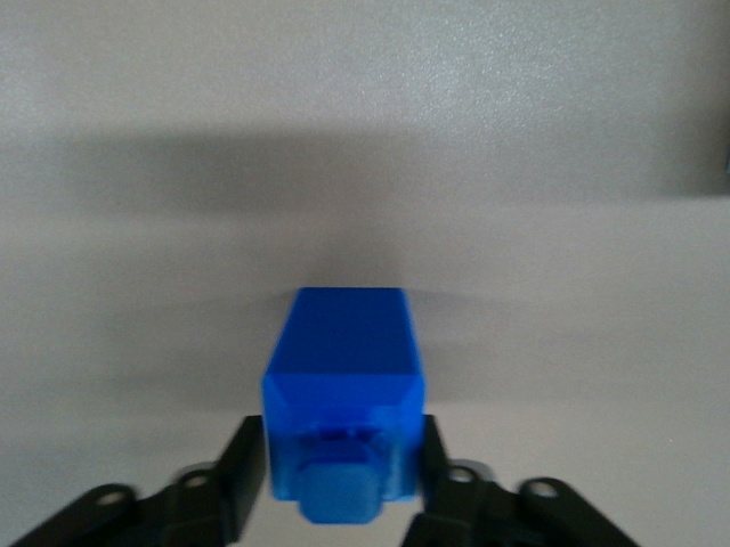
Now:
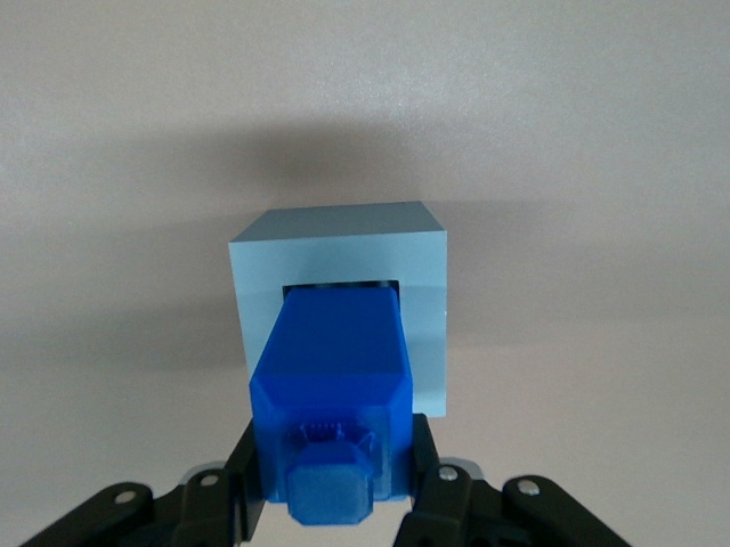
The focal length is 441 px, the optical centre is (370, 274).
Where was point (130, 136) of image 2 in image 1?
out of view
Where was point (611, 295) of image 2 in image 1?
out of view
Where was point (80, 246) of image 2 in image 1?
out of view
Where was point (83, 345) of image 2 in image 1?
[403, 148]
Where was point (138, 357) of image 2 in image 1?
[488, 175]
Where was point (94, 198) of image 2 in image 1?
out of view
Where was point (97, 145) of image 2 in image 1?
out of view
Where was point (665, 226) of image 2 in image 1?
out of view
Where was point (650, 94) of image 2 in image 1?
out of view
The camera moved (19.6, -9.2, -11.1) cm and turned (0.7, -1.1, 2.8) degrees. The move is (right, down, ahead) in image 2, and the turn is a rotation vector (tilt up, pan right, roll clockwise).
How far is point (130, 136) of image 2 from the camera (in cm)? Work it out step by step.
Same point in image 1: out of view, so can't triangulate
Estimated depth ≈ 23.9 cm
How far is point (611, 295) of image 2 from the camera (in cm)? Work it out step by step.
Same point in image 1: out of view, so can't triangulate
Estimated depth ≈ 27.3 cm
